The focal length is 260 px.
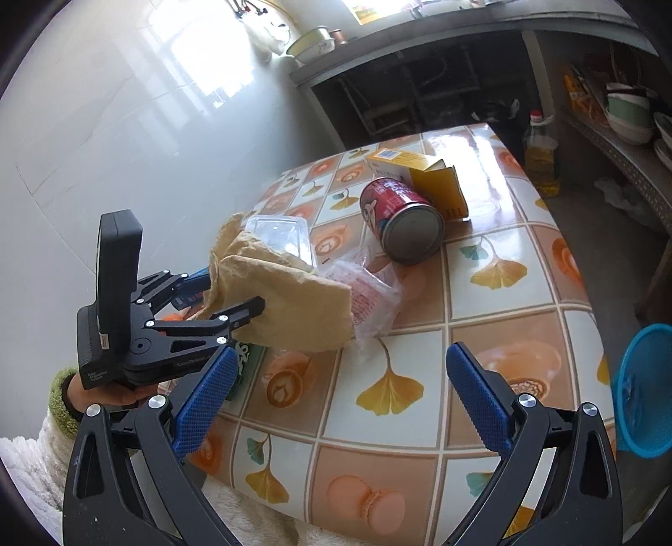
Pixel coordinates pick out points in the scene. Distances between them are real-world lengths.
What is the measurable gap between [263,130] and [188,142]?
0.309 meters

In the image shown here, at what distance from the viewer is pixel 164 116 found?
16.68 inches

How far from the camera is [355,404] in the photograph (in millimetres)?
181

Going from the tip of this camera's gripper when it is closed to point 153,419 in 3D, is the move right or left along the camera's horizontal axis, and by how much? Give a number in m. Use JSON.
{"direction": "left", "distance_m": 0.057}

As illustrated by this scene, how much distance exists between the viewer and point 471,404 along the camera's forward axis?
8.0 cm

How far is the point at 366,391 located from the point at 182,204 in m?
0.551

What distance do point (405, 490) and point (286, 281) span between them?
6.98 inches

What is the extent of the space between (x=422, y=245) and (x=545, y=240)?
12.6cm

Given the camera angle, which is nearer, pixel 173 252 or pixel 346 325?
pixel 346 325

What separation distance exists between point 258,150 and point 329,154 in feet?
1.510

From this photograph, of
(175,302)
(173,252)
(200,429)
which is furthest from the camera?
(173,252)

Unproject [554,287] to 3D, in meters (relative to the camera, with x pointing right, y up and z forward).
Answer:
(0.169, -0.007, 0.156)

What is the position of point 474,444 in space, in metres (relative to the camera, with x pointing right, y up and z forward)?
(0.082, -0.104, 0.121)

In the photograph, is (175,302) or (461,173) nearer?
(461,173)

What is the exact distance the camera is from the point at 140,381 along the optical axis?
4.78 inches

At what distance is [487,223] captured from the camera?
0.762 ft

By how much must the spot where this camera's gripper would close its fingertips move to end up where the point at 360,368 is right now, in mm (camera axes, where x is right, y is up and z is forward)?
(13, -37, 72)

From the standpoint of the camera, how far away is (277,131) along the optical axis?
0.793 meters

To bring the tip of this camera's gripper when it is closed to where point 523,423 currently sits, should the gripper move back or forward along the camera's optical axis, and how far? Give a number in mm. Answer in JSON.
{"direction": "back", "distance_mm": 76}

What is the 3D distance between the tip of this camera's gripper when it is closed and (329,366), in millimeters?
97

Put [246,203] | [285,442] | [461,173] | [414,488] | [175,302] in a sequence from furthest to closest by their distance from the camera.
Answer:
[246,203]
[175,302]
[461,173]
[285,442]
[414,488]

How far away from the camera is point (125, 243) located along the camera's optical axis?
107mm

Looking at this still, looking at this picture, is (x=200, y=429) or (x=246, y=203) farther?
(x=246, y=203)

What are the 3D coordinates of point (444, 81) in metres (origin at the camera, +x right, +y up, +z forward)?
(0.503, 0.987, 0.941)

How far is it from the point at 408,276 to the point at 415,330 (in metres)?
0.060

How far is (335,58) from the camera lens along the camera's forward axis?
0.784 m

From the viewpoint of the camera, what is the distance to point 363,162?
18.88 inches
